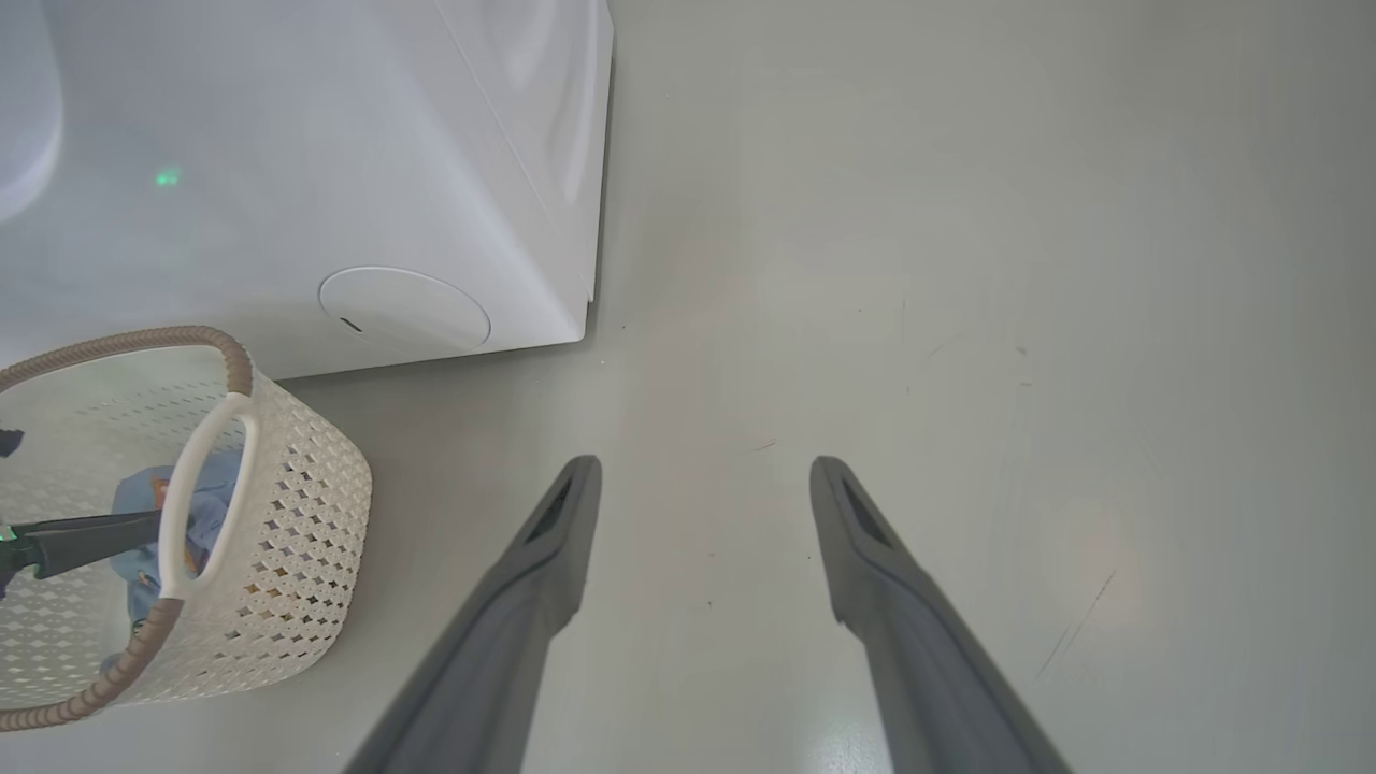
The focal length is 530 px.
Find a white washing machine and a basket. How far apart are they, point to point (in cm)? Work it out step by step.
White washing machine: at (303, 170), depth ≈ 25.1 cm
Basket: at (131, 401), depth ≈ 37.2 cm
Difference in the image plane ≈ 25.3 cm
Depth difference = 37.2 − 25.1 = 12.1 cm
Total distance = √(difference in the image plane² + depth difference²) = √(25.3² + 12.1²) = 28.0 cm
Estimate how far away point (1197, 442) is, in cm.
30.2
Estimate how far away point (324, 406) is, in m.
0.450
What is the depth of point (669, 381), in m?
0.390
